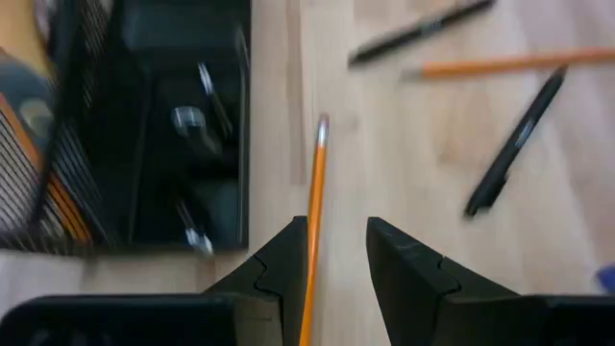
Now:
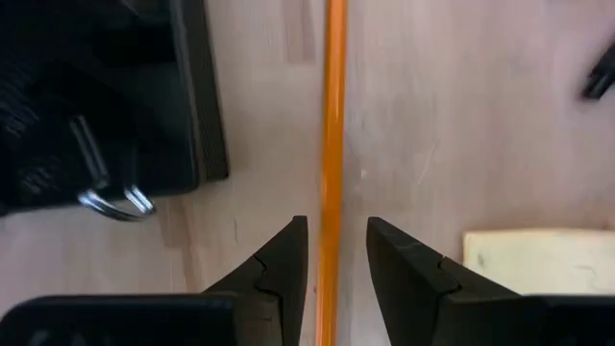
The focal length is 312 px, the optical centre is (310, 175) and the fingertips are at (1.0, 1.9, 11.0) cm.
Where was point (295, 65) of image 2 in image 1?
[295, 185]
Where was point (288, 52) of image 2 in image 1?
[292, 178]
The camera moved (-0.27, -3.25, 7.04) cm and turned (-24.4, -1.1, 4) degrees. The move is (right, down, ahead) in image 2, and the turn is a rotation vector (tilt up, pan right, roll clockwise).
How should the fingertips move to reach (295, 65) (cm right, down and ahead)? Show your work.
In image 1: (295, 185)
Lens distortion: small, but the shift is too small to rely on once the turn is undone
Depth ~ 12.9 cm
Right of the camera = (x - centre x) * depth / focal length = (295 - 310) * 12.9 / 312 = -0.6 cm
Down from the camera = (y - centre y) * depth / focal length = (65 - 175) * 12.9 / 312 = -4.5 cm
Offset = (right, down, depth) - fingertips = (-0.6, -4.5, 12.9) - (1.0, 1.9, 11.0) = (-1.6, -6.4, 1.9) cm
Would closing now pinch that exact spot? no
